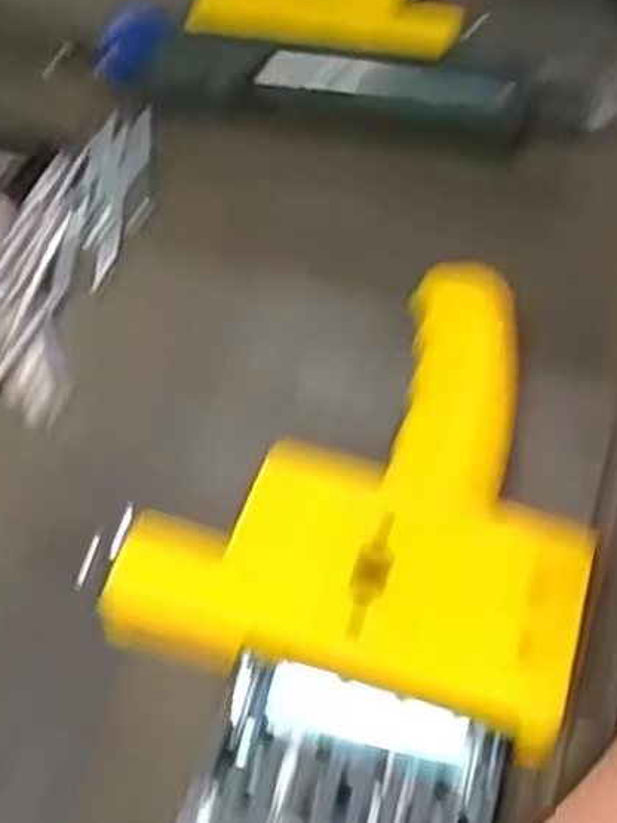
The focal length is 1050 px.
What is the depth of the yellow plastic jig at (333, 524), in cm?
32.9
